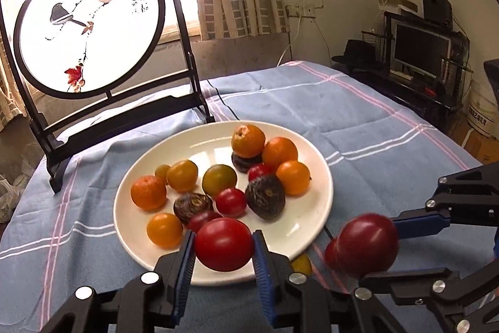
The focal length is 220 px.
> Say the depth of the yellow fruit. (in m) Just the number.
0.167
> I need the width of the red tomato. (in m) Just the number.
0.029
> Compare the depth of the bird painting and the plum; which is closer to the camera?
plum
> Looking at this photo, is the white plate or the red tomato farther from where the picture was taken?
white plate
